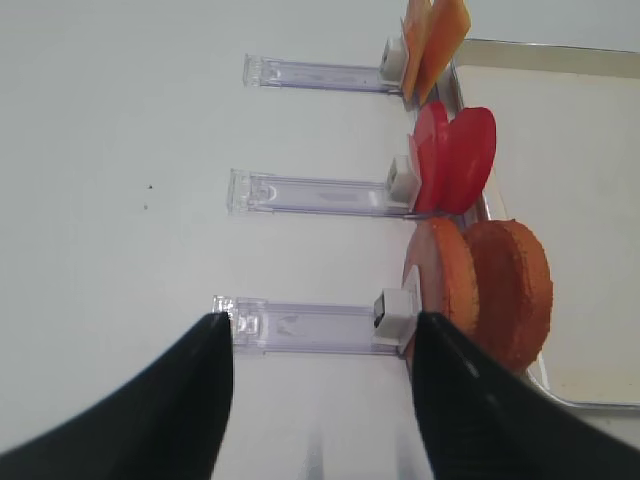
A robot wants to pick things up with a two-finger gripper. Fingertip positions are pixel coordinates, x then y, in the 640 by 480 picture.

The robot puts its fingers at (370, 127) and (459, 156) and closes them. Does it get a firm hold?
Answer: No

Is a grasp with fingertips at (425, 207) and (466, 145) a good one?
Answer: No

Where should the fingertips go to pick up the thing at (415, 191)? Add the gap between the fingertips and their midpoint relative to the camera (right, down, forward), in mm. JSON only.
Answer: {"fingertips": [[393, 139], [513, 164]], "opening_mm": 88, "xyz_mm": [95, -48, 357]}

